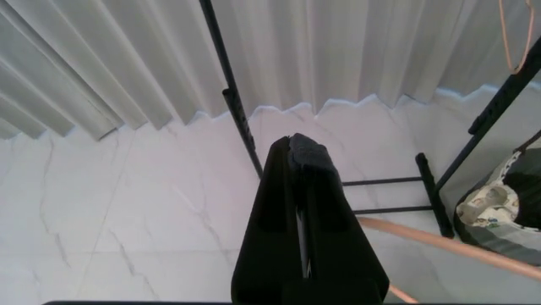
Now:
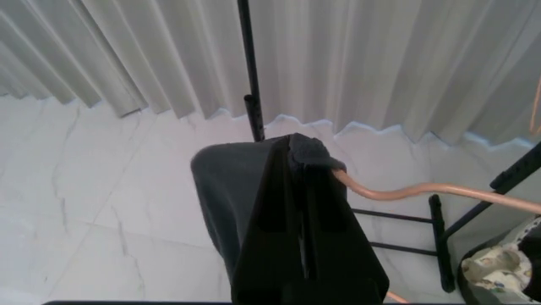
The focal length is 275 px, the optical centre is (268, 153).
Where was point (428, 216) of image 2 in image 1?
[418, 174]
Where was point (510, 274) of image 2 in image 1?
[500, 207]
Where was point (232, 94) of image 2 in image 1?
[206, 95]
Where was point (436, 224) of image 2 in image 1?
[426, 179]
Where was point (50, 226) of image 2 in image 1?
[49, 264]
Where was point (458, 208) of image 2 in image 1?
[443, 161]
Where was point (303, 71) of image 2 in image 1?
[272, 59]
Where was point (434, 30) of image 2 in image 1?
out of view
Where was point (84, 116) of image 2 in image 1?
[59, 147]
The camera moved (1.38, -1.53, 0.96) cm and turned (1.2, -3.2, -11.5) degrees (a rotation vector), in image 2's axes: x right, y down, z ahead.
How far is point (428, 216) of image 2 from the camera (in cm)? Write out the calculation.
Match in image 1: (418, 174)
Lens distortion: small
With the camera's turn undone = (418, 174) rotated by (-1.2, 3.2, 11.5) degrees = (431, 213)
Parallax in x = 431 - 428 = 3 px, too small to triangulate
Depth by eye ≈ 121.7 cm
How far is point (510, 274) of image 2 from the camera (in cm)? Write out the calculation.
Match in image 1: (500, 207)
Lens distortion: small
With the camera's turn undone = (500, 207) rotated by (-1.2, 3.2, 11.5) degrees = (512, 265)
Parallax in y = 265 - 274 = -9 px, too small to triangulate
Depth by eye ≈ 65.1 cm
